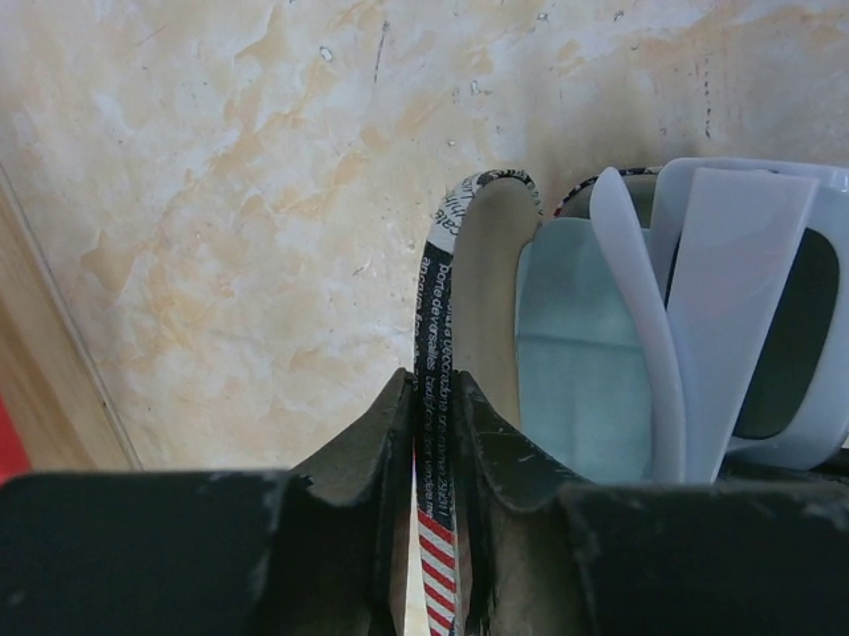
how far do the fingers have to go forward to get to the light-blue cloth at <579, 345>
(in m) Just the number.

0.013

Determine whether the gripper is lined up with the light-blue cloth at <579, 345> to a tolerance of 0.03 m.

no

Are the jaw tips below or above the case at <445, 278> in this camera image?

below

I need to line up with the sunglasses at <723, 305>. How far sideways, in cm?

right 5.2

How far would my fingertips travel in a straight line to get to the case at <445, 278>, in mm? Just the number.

43

